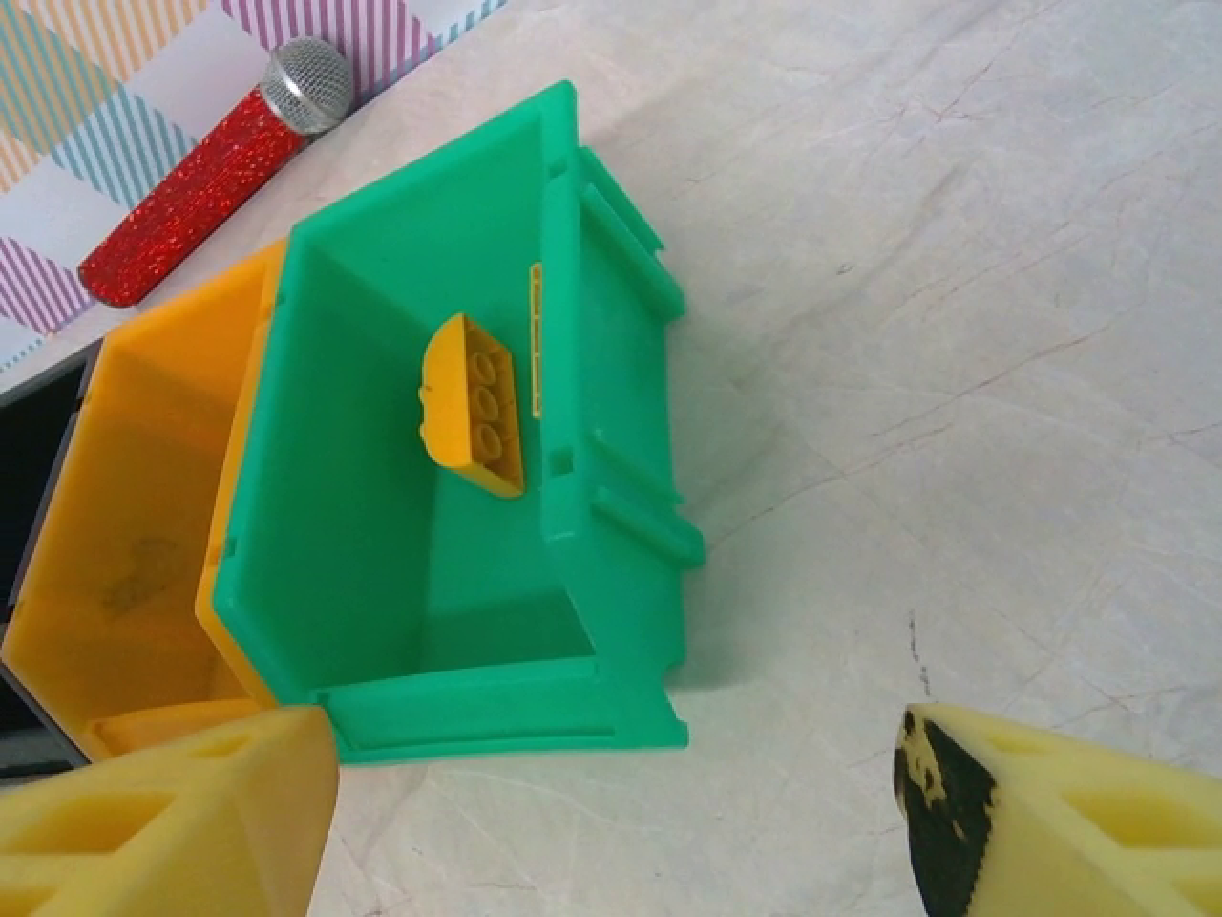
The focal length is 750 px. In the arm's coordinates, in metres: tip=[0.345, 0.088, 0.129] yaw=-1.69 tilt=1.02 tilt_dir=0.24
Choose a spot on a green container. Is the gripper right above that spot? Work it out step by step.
Green container: pixel (455, 619)
Going straight down, the gripper lands at: (853, 788)
Error right in the image ≈ -0.128 m
Error up in the image ≈ 0.059 m
Image right, in the arm's axes = (cos(yaw), sin(yaw)) = (cos(-1.69), sin(-1.69)) = (-0.119, -0.993)
Image up, in the arm's axes = (-sin(yaw), cos(yaw)) = (0.993, -0.119)
Move = error right · image right + error up · image up = -0.128 · (-0.119, -0.993) + 0.059 · (0.993, -0.119) = (0.074, 0.120) m
Goal = tip + move = (0.345, 0.088) + (0.074, 0.120) = (0.419, 0.208) m
Length of the move = √(0.074² + 0.120²) = 0.141 m
Lined up (within 0.02 m)? 0.141 ≥ 0.02, so no
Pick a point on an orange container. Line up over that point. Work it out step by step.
Orange container: pixel (107, 644)
Going straight down, the gripper lands at: (853, 788)
Error right in the image ≈ -0.263 m
Error up in the image ≈ 0.056 m
Image right, in the arm's axes = (cos(yaw), sin(yaw)) = (cos(-1.69), sin(-1.69)) = (-0.119, -0.993)
Image up, in the arm's axes = (-sin(yaw), cos(yaw)) = (0.993, -0.119)
Move = error right · image right + error up · image up = -0.263 · (-0.119, -0.993) + 0.056 · (0.993, -0.119) = (0.087, 0.254) m
Goal = tip + move = (0.345, 0.088) + (0.087, 0.254) = (0.432, 0.342) m
Length of the move = √(0.087² + 0.254²) = 0.268 m
Lined up before the move (within 0.02 m)? 0.268 ≥ 0.02, so no
